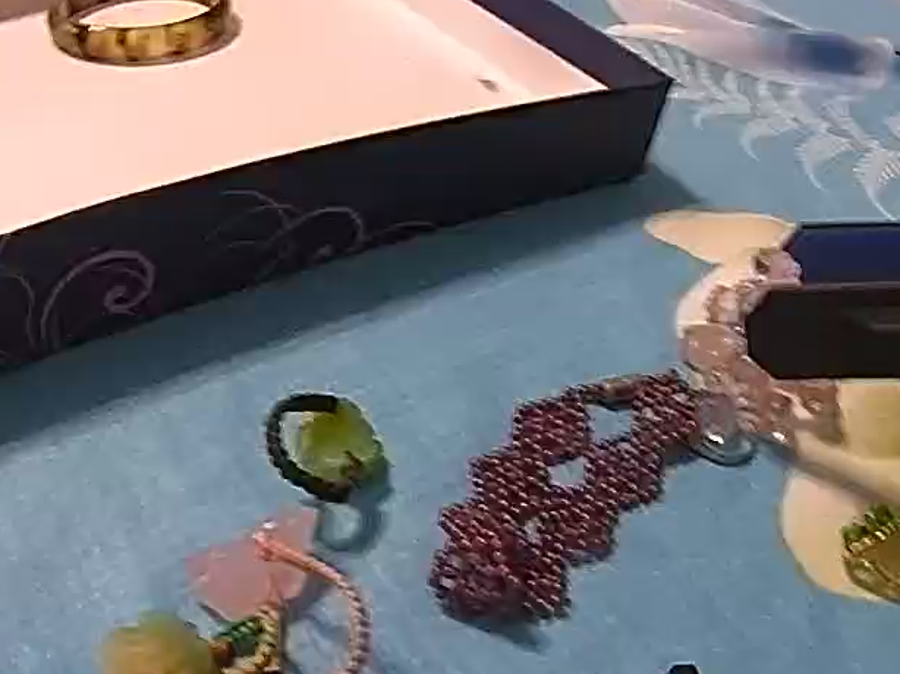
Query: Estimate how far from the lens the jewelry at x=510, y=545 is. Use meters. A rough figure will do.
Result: 0.15 m
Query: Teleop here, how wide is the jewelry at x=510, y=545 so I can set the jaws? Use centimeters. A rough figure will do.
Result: 3 cm
